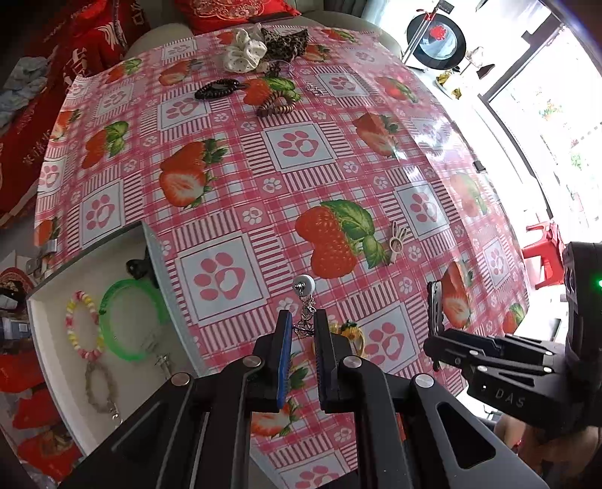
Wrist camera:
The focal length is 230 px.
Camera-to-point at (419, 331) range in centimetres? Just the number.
22.6
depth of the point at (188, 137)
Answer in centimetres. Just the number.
22.9
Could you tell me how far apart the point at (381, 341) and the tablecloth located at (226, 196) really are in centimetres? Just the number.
21.5
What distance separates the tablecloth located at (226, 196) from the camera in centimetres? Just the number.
22.0
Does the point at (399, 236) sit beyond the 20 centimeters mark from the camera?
Yes.
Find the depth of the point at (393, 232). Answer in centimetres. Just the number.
24.5
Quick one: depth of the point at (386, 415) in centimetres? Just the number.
5.1
